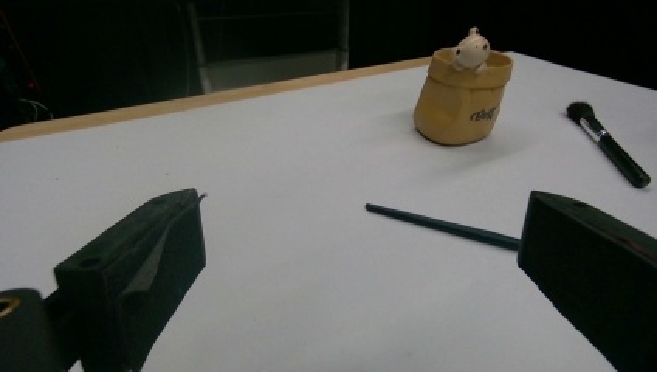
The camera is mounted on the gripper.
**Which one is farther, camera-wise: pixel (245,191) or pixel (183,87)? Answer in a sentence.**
Of the two, pixel (245,191) and pixel (183,87), the farther is pixel (183,87).

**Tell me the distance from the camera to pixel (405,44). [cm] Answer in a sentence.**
Along the camera's viewing axis, pixel (405,44) is 201.7 cm out.

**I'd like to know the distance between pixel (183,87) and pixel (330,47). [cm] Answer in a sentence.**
Taking depth into account, pixel (183,87) and pixel (330,47) are 78.3 cm apart.

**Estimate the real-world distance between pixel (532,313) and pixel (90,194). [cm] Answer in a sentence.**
Pixel (90,194) lies at a distance from pixel (532,313) of about 32.1 cm.

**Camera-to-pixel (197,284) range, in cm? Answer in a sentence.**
The estimated depth of pixel (197,284) from the camera is 19.8 cm.

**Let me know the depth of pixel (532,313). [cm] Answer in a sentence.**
The depth at pixel (532,313) is 18.7 cm.

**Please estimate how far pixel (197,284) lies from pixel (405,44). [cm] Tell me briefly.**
Straight-line distance, pixel (197,284) to pixel (405,44): 210.5 cm.

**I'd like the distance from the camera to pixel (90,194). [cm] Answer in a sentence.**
From the lens, pixel (90,194) is about 26.6 cm away.

